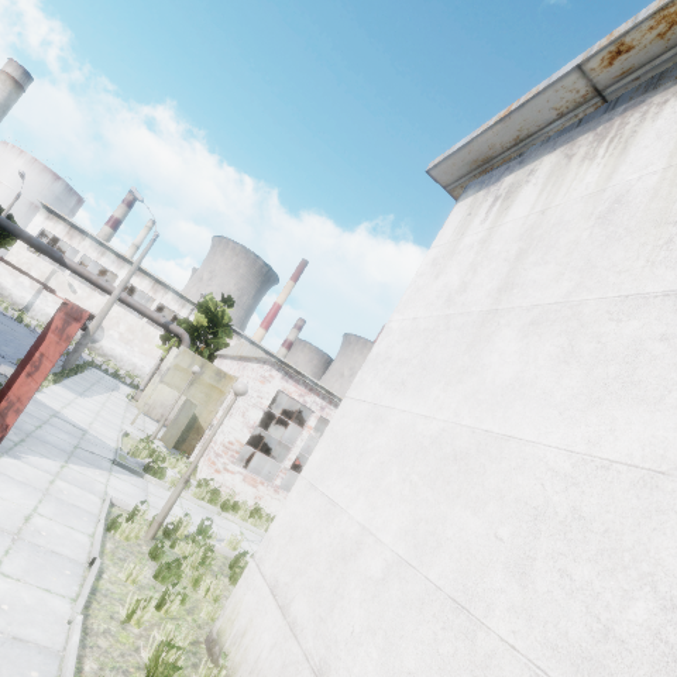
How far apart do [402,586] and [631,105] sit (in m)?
5.52

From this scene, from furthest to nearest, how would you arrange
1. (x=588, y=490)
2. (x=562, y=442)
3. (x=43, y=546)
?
(x=43, y=546) > (x=562, y=442) > (x=588, y=490)

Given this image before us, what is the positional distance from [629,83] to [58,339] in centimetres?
999

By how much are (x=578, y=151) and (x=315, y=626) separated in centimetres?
598

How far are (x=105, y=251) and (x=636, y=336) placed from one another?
4882 centimetres

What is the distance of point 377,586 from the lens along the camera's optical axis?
394 centimetres

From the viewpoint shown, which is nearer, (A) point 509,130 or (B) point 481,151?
(A) point 509,130

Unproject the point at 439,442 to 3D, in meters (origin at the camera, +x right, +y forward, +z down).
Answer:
(0.98, 4.46, 1.05)

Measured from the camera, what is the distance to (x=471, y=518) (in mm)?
3589

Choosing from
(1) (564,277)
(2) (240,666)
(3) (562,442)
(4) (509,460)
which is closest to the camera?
(3) (562,442)

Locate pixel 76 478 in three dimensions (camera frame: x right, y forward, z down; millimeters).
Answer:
(-5507, 8951, 2970)

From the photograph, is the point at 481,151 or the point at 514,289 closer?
the point at 514,289

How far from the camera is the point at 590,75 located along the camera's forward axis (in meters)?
5.57

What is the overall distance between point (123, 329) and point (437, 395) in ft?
151

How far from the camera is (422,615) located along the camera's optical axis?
3388 mm

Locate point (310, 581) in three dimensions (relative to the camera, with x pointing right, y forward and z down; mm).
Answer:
(-311, 4745, 2689)

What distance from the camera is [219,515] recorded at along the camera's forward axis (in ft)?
41.2

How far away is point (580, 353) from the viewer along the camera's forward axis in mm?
3755

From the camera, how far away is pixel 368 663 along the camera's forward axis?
350 centimetres

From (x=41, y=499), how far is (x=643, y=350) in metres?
8.50

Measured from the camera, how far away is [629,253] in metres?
4.00

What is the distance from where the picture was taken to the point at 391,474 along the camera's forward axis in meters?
4.75

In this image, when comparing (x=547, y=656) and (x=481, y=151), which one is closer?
(x=547, y=656)
